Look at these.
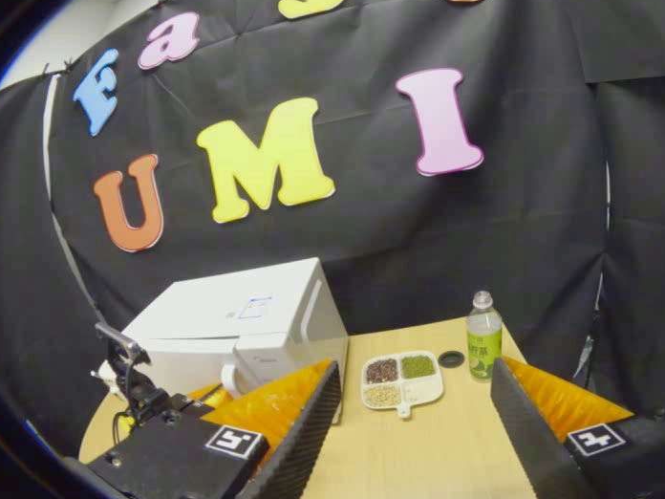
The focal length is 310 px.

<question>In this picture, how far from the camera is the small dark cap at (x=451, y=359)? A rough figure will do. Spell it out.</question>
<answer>twenty-two inches</answer>
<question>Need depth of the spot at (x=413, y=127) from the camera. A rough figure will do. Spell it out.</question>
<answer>twenty-six inches</answer>
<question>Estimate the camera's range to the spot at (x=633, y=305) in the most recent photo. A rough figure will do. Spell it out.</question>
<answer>twenty-one inches</answer>
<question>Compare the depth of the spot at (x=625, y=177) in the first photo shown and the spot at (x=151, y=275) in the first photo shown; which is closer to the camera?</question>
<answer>the spot at (x=625, y=177) in the first photo shown</answer>
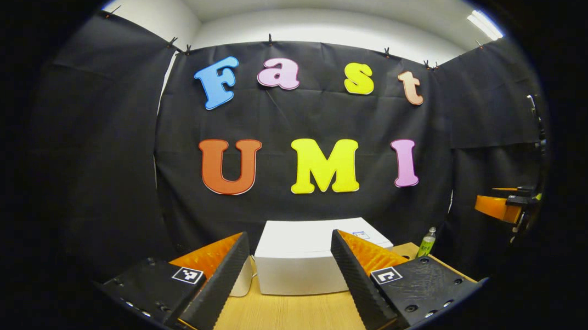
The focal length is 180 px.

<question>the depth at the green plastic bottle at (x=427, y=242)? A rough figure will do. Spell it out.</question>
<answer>nineteen inches</answer>
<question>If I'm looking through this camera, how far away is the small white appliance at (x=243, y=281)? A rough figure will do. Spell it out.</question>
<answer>seventeen inches</answer>
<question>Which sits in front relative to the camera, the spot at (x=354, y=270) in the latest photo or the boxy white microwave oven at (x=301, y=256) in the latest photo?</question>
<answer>the spot at (x=354, y=270) in the latest photo</answer>
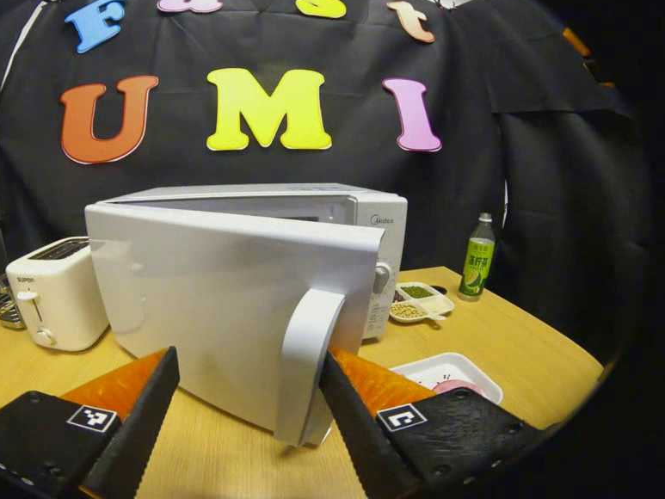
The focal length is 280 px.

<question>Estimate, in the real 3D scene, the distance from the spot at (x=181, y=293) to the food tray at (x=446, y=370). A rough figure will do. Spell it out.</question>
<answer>fourteen inches</answer>
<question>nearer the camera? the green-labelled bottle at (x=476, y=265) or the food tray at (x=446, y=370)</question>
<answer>the food tray</answer>
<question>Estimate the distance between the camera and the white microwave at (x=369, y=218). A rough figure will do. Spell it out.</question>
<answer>thirteen inches</answer>
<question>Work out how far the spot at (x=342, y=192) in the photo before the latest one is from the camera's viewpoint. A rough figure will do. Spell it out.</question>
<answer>thirty-three inches</answer>
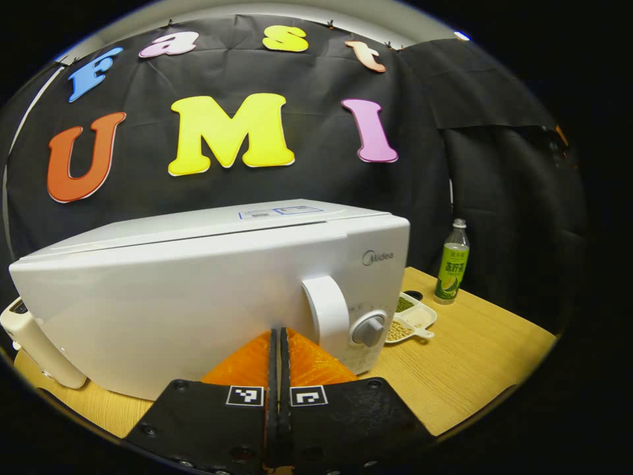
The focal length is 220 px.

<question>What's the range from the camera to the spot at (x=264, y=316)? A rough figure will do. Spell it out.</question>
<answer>five inches</answer>
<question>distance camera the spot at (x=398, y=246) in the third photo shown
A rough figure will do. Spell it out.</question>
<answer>fourteen inches</answer>
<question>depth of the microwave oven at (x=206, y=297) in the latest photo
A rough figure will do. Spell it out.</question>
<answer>four inches</answer>
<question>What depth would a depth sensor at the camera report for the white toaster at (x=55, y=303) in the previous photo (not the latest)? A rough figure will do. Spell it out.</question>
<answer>eight inches</answer>
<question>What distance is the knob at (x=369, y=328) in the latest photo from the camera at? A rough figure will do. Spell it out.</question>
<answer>seven inches</answer>
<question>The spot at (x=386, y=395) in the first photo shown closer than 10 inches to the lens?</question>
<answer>nope</answer>
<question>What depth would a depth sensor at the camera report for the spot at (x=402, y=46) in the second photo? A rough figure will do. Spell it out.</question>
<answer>thirty-five inches</answer>
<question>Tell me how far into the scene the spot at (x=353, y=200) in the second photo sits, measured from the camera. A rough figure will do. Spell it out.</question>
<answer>thirty-three inches</answer>
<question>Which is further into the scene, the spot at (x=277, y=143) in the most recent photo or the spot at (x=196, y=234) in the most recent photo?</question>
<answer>the spot at (x=277, y=143) in the most recent photo</answer>
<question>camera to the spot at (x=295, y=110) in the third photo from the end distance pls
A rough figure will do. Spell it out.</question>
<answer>thirty-two inches</answer>
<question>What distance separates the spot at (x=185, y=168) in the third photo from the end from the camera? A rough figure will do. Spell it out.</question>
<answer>twenty-nine inches</answer>
